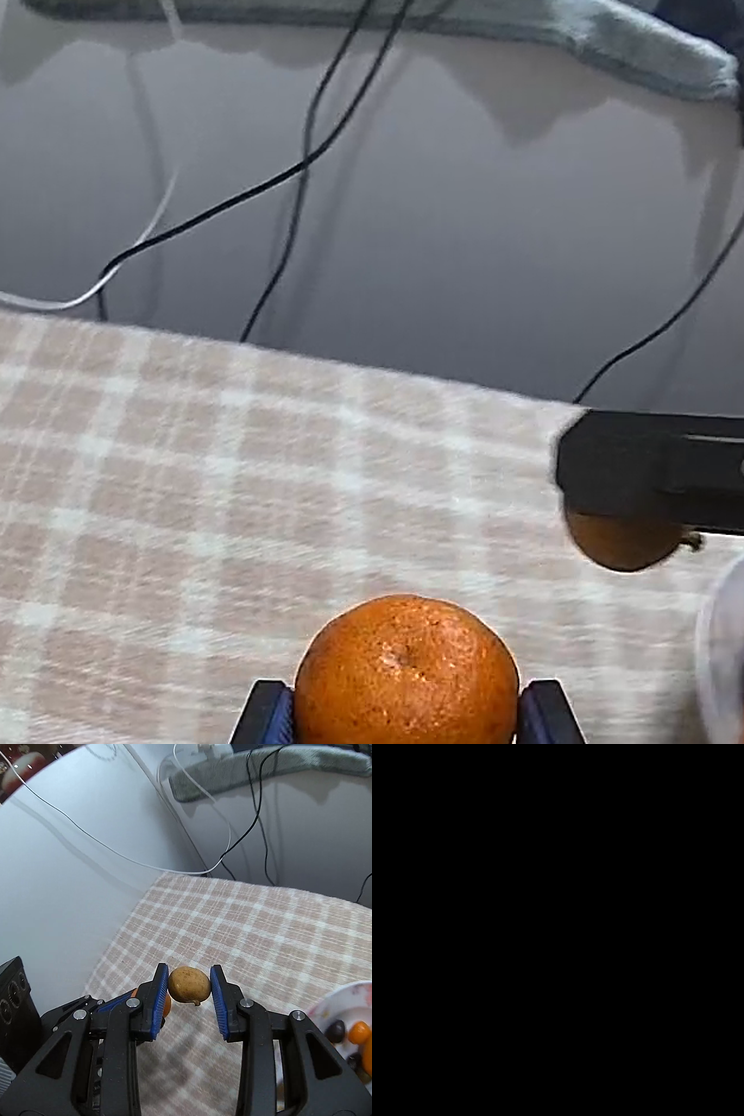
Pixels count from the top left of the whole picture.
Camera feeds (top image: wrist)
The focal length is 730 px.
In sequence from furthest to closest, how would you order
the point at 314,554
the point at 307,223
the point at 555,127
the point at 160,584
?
the point at 307,223 > the point at 555,127 > the point at 314,554 > the point at 160,584

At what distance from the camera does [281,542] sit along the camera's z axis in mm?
245

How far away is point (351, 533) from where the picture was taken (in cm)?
25.6

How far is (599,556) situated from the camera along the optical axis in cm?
12.8

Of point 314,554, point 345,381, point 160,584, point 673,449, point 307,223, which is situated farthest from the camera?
point 307,223

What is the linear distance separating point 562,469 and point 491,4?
34.8 cm

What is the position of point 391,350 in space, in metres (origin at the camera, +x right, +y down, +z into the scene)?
(0.014, -0.016, 0.526)

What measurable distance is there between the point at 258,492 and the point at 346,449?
0.147 feet

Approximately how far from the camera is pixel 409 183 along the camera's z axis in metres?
0.46

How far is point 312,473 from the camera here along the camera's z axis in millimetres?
276

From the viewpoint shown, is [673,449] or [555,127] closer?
[673,449]

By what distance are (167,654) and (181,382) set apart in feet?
0.43

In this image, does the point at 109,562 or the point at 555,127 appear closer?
the point at 109,562

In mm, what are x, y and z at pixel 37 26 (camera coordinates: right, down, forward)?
(-199, -217, 375)

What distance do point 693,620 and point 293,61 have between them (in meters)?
0.36

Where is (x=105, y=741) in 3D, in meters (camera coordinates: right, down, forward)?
(-0.074, 0.096, 0.170)

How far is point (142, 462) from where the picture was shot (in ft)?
0.85

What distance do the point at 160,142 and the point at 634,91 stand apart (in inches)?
11.52

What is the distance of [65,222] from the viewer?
0.45 m

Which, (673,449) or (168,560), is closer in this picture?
(673,449)

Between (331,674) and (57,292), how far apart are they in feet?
1.45

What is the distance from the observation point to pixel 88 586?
21.0 centimetres

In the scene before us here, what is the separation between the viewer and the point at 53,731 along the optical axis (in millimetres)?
168
